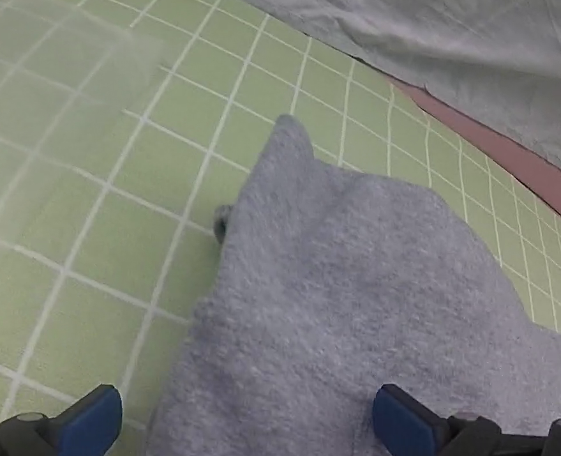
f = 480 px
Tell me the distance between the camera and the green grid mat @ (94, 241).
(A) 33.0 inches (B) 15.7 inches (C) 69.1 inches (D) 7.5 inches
(D)
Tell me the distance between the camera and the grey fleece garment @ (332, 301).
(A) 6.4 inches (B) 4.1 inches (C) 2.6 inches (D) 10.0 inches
(A)
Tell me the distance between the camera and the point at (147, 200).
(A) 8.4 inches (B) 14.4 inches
(A)
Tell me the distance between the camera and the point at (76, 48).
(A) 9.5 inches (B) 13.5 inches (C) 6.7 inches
(A)
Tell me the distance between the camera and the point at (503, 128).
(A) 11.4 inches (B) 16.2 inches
(B)
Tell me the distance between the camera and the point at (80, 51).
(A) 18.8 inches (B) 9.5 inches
(B)
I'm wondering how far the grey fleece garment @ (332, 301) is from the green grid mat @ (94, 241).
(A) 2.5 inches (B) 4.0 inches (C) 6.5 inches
(B)
